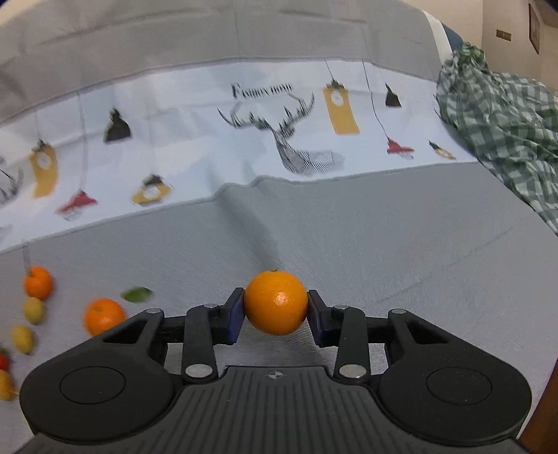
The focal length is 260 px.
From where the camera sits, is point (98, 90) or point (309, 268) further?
point (98, 90)

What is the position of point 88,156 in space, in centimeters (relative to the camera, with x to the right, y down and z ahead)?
(-34.5, -14.1, 37.2)

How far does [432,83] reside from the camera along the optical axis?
0.605m

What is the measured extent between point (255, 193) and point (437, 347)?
0.911 ft

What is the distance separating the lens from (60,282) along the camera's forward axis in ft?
0.694

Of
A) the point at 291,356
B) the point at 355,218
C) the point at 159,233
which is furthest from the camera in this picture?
the point at 355,218

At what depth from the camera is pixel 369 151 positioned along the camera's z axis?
45.5 centimetres

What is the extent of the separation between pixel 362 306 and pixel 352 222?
115mm

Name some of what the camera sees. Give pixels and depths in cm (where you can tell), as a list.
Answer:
- loose green leaf (136, 294): 21.1 cm
- green checked cloth (505, 132)
- round orange (275, 302): 11.9 cm
- mandarin (104, 316): 16.5 cm

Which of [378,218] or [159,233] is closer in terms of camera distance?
[159,233]

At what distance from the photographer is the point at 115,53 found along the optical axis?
0.329 metres

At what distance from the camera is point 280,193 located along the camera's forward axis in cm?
31.8

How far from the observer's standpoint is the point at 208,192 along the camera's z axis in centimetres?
33.5

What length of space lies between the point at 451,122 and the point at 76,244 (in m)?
0.873

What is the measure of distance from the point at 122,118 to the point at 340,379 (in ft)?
1.673

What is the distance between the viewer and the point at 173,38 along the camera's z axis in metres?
0.367

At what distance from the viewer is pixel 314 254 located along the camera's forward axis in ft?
0.817

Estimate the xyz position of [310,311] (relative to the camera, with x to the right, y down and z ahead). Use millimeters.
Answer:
(16, 36, 119)
